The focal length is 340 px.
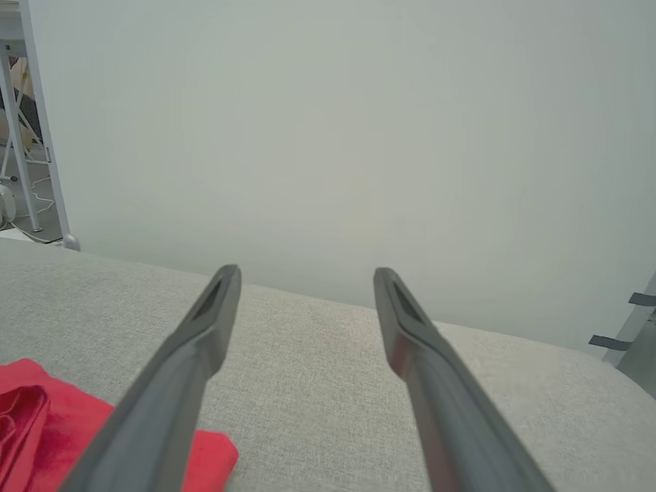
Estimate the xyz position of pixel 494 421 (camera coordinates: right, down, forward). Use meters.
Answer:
(0.030, 0.032, 0.063)

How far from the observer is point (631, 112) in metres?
0.443

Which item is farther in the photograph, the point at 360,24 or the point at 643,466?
the point at 360,24

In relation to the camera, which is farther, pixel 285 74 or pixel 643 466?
pixel 285 74

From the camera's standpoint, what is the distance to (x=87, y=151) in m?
0.540

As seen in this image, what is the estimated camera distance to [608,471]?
276 mm

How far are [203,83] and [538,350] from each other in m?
0.569

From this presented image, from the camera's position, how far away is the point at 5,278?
0.372 meters

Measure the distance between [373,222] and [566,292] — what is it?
31.7 centimetres

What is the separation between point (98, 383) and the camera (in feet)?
0.865

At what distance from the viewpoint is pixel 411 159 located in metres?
0.488

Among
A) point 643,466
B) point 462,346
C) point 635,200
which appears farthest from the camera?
point 635,200

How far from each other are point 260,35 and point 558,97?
39.7 centimetres

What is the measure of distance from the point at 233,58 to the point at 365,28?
0.608 feet

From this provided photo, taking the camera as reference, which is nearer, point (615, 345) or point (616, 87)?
point (616, 87)

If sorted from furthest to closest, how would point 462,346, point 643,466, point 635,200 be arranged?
1. point 635,200
2. point 462,346
3. point 643,466

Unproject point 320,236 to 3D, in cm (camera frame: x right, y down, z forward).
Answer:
(-1.2, -1.5, 54.7)

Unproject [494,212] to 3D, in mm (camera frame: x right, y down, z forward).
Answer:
(238, -48, 505)

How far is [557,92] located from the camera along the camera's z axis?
0.442m

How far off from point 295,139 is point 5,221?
1410 mm

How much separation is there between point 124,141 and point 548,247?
68.3cm

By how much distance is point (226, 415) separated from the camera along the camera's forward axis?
256 mm

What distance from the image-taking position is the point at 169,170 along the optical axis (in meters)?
0.535
